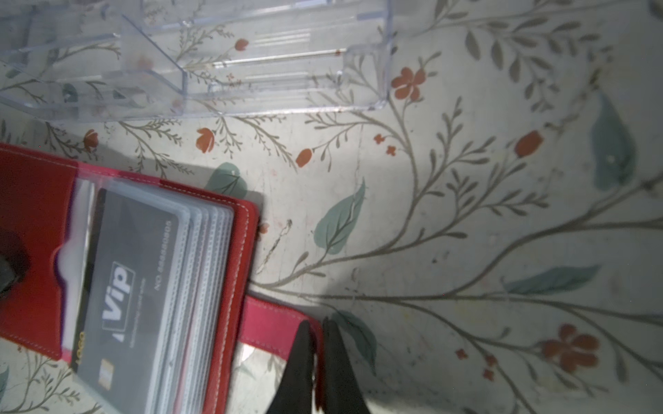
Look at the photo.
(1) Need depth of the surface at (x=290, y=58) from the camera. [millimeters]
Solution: Close to 105 mm.
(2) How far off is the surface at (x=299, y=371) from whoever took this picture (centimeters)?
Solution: Looks like 7.1 cm.
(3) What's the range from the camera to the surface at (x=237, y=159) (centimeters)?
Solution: I'd estimate 11.1 cm.
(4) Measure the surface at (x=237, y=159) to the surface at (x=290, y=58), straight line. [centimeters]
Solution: The distance is about 4.9 cm.
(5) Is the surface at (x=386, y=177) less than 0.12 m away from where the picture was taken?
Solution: yes
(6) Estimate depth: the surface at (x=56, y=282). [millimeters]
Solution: Roughly 124 mm.
